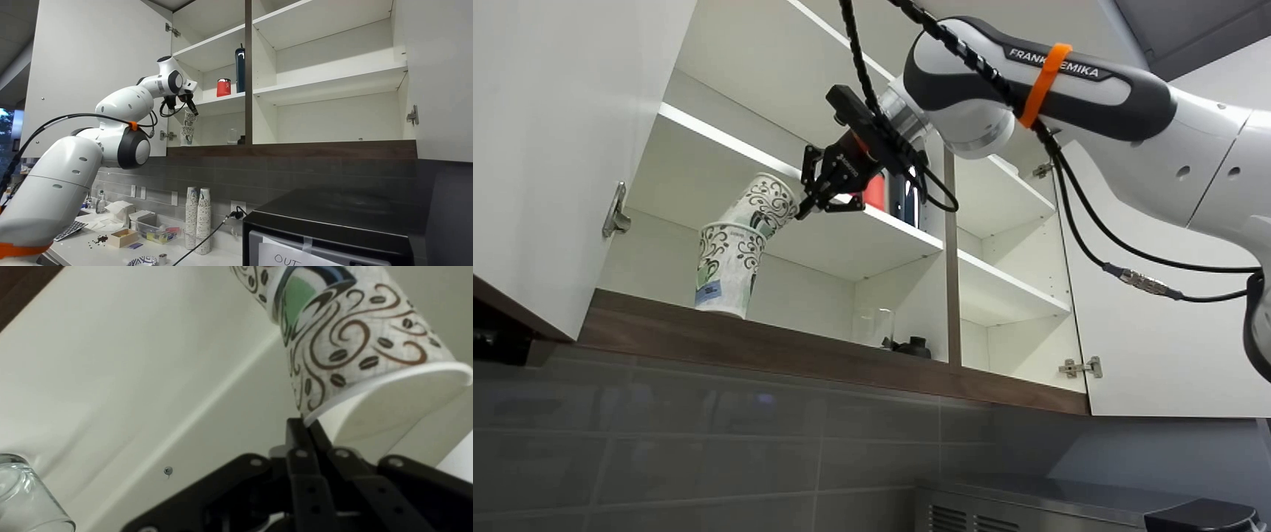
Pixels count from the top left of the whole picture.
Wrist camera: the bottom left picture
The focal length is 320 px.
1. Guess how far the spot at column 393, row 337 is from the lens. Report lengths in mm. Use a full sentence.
The spot at column 393, row 337 appears at a camera distance of 134 mm.
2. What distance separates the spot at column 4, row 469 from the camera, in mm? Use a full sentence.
The z-distance from the camera to the spot at column 4, row 469 is 278 mm.
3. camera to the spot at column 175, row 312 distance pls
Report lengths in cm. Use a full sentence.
Looking through the camera, the spot at column 175, row 312 is about 31.5 cm away.
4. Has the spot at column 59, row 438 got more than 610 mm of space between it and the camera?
no
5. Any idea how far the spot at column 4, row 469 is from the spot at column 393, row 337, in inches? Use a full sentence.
A straight line from the spot at column 4, row 469 to the spot at column 393, row 337 would be 12.3 in long.
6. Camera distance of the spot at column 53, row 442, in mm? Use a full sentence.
The estimated depth of the spot at column 53, row 442 from the camera is 320 mm.
